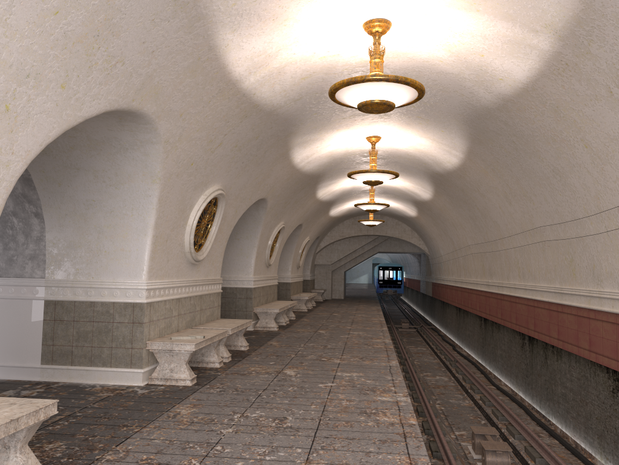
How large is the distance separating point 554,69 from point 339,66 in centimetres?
253

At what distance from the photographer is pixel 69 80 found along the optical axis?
3.94 meters

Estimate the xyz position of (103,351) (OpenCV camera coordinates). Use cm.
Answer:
(-248, 143, 644)

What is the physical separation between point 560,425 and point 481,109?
5.11 m

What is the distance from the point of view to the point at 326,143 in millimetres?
10324

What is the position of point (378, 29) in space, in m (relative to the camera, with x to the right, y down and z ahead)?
(0.72, -2.12, 5.59)

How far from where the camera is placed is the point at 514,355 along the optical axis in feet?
36.5

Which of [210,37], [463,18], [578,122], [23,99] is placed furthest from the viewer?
[578,122]

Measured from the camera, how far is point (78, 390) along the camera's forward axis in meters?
6.02

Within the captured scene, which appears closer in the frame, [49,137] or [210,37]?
[49,137]

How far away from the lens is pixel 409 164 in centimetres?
1245

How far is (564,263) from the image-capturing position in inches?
313

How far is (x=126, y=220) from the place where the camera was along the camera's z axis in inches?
254

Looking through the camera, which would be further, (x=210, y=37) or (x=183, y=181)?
(x=183, y=181)

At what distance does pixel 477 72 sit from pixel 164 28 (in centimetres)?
375

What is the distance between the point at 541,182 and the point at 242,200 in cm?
494

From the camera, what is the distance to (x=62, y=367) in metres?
6.46

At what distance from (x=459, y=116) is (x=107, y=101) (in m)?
5.34

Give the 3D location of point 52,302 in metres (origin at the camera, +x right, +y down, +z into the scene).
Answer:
(-3.14, 0.85, 6.55)

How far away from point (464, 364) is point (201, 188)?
984 cm

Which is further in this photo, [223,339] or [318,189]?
[318,189]

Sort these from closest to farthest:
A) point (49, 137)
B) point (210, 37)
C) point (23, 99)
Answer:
1. point (23, 99)
2. point (49, 137)
3. point (210, 37)

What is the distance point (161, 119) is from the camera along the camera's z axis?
17.8ft
